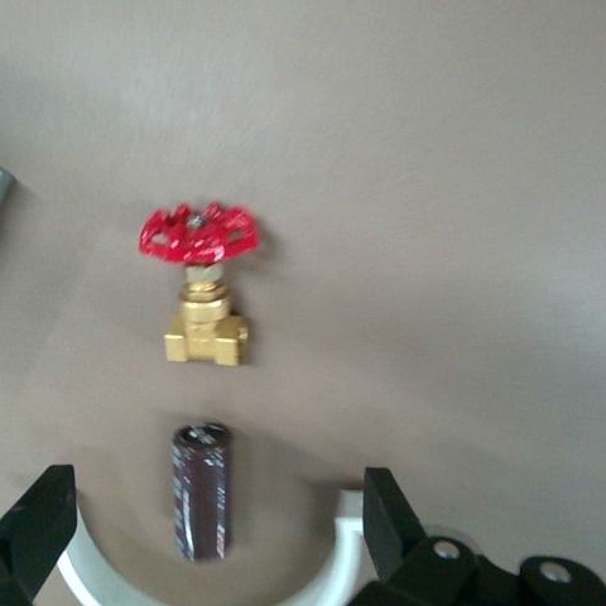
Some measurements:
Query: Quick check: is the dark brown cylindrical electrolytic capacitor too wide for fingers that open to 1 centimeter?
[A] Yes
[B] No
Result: [A]
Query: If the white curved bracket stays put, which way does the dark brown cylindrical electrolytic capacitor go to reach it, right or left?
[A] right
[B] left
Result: [B]
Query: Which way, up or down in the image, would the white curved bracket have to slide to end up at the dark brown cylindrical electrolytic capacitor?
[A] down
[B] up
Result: [B]
